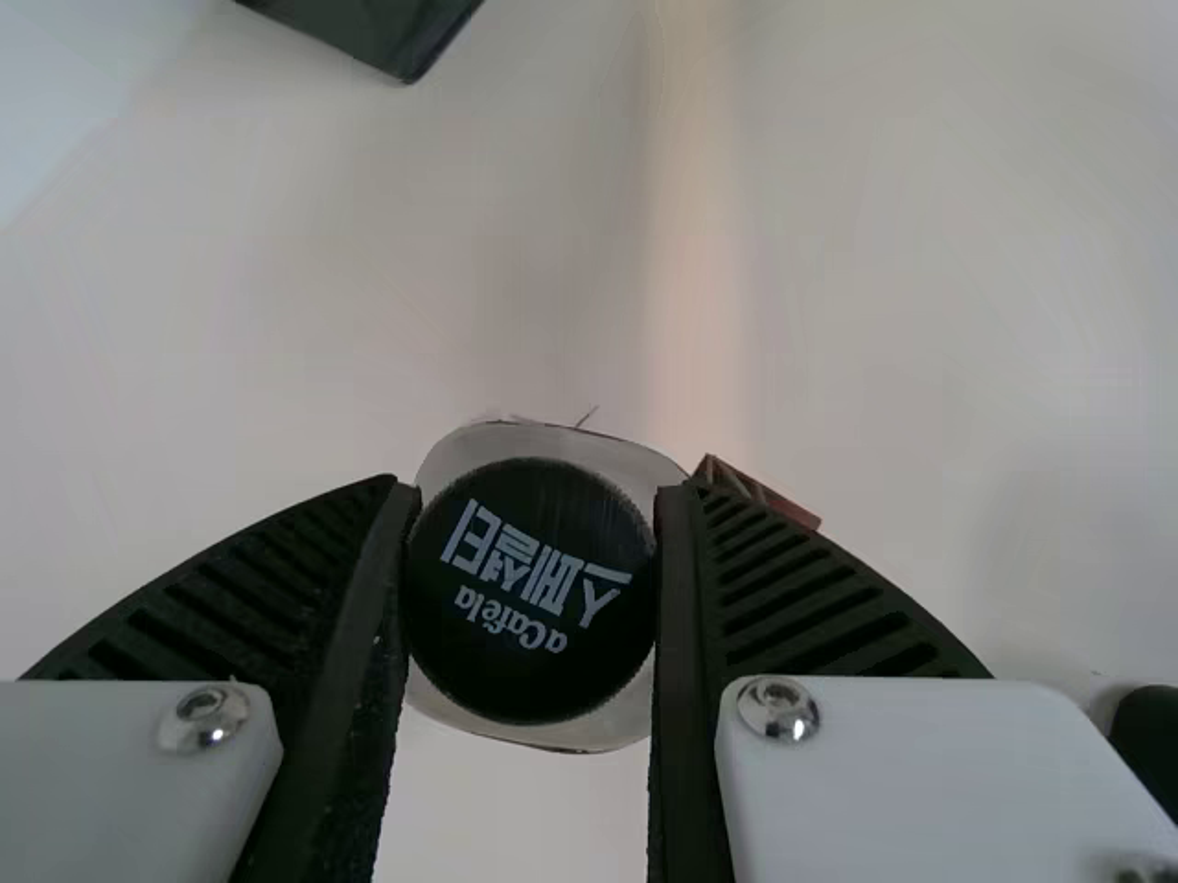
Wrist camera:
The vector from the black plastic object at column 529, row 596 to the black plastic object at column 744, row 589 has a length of 31 mm.
